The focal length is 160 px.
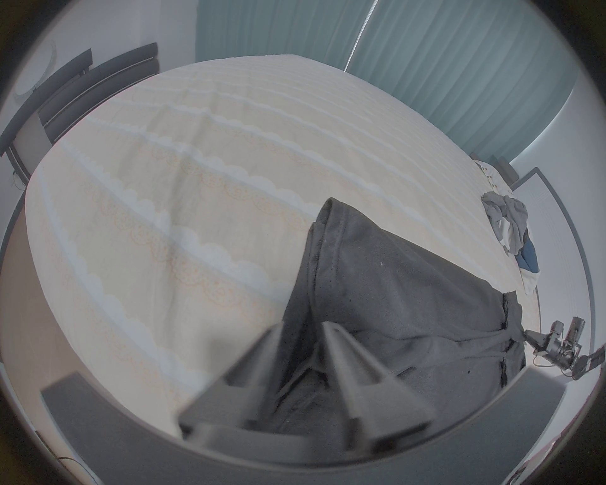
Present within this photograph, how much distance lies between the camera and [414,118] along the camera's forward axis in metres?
0.53

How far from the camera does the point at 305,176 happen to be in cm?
16.3

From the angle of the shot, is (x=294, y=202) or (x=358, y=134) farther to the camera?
(x=358, y=134)

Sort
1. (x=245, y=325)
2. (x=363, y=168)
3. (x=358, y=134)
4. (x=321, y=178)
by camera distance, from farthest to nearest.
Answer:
(x=358, y=134) > (x=363, y=168) > (x=321, y=178) > (x=245, y=325)

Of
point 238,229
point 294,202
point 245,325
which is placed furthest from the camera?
point 294,202

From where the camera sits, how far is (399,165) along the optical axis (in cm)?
23.6

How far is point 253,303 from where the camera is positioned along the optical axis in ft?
0.33

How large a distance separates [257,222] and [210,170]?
7.5cm

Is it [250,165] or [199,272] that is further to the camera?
[250,165]

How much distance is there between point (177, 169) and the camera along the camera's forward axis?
0.415 ft

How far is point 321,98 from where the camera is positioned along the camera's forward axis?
289 millimetres

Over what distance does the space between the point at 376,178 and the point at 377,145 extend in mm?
105

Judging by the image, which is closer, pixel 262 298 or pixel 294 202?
pixel 262 298

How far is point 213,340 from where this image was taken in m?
0.09

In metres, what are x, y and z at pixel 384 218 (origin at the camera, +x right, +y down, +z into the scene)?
(0.090, -0.026, 0.168)

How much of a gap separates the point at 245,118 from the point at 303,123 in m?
0.08

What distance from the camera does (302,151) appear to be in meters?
0.18

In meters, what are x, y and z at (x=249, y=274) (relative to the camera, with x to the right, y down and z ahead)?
(-0.036, 0.022, 0.108)

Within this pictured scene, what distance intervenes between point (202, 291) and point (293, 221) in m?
0.09

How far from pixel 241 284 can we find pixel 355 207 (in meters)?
0.13

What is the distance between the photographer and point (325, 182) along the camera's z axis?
0.17 metres

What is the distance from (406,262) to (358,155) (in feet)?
0.52

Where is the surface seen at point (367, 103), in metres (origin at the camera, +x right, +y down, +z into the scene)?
(0.195, -0.418, 0.377)
